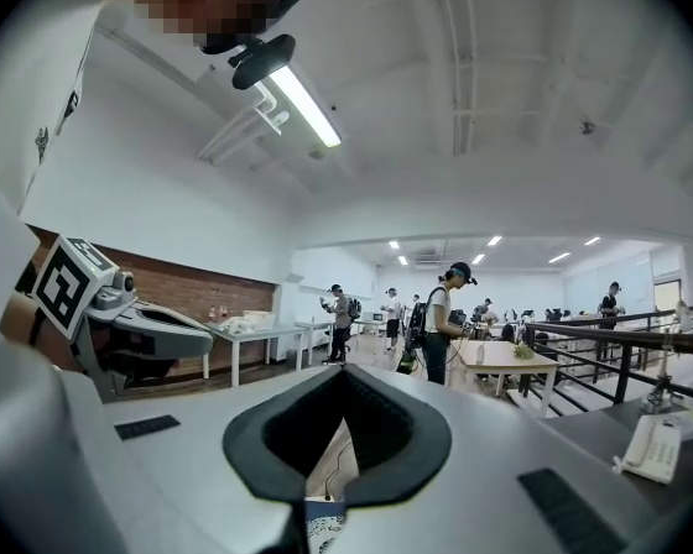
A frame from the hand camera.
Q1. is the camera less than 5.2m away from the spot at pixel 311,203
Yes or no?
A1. Yes.

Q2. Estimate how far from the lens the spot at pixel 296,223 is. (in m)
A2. The camera is 3.47m from the spot at pixel 296,223.

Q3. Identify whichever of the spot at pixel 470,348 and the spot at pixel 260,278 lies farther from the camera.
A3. That's the spot at pixel 260,278.

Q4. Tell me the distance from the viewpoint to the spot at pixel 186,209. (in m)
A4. The depth is 1.74m.

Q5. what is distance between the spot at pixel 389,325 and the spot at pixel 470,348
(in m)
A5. Estimated: 2.94m.

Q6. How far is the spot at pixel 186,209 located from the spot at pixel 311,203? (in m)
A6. My estimate is 2.14m.

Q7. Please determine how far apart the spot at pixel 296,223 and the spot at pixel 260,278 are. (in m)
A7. Roughly 1.31m in a straight line.

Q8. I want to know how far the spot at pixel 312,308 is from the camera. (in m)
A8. I'd say 4.37m.

